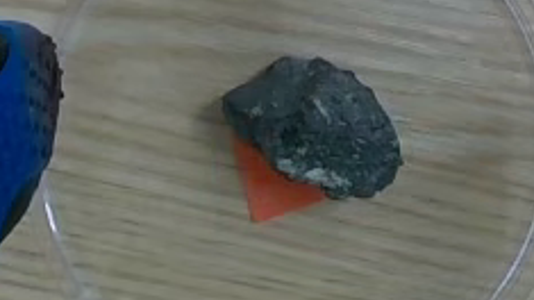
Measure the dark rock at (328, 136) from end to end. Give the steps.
Real size ≈ 3.0 cm
Edges: (262, 70), (381, 189)
Size in the image = √((381 - 262)² + (189 - 70)²) = 168 px
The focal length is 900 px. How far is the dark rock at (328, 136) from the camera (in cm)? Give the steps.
Distance = focal length × real size / size in the image = 900 × 3.0 / 168 = 16.1 cm
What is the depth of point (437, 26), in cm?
16.8
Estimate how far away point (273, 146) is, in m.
0.15
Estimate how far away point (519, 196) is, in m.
0.17
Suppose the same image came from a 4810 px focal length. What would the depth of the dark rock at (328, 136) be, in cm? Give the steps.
Distance = focal length × real size / size in the image = 4810 × 3.0 / 168 = 85.9 cm
